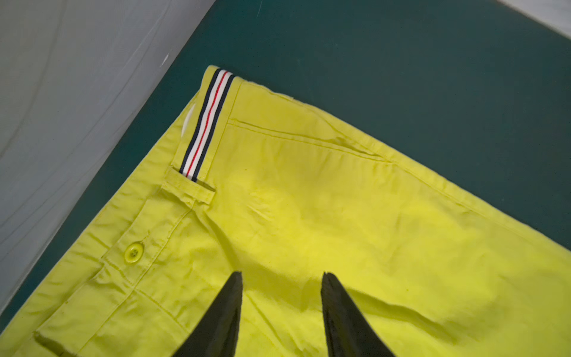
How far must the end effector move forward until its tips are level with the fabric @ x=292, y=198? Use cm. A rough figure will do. Roughly 10 centimeters.
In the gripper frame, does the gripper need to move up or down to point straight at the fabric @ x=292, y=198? Down.
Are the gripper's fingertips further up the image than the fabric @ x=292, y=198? No.
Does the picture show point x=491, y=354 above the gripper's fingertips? No.
